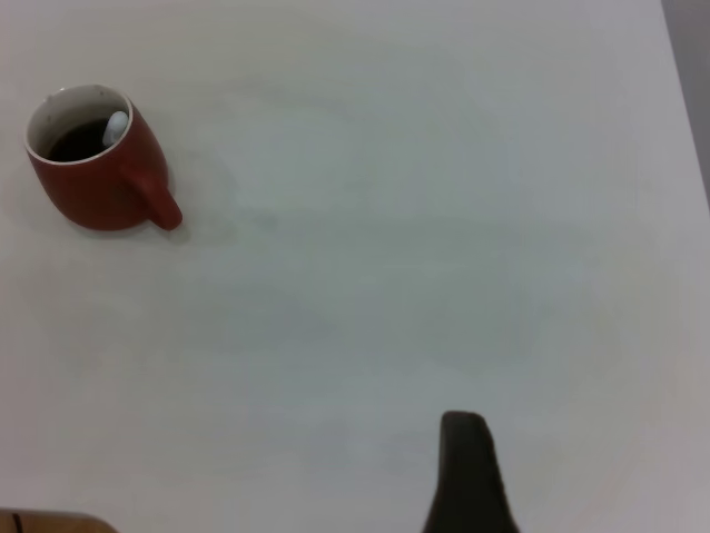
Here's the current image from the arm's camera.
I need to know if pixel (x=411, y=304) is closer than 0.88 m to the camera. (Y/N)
Y
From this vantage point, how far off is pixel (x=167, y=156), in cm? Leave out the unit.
60.0
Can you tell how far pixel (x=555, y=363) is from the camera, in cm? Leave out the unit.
50.3
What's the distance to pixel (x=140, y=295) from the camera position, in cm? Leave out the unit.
53.2
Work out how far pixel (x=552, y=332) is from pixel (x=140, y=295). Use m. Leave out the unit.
0.319
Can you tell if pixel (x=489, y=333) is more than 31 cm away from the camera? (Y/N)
Y
